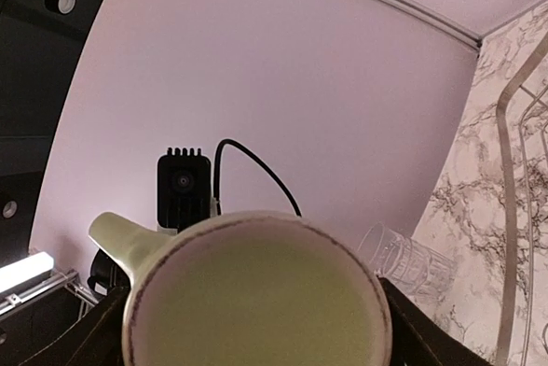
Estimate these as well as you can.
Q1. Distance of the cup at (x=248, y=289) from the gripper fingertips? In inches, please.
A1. Approximately 0.9 in

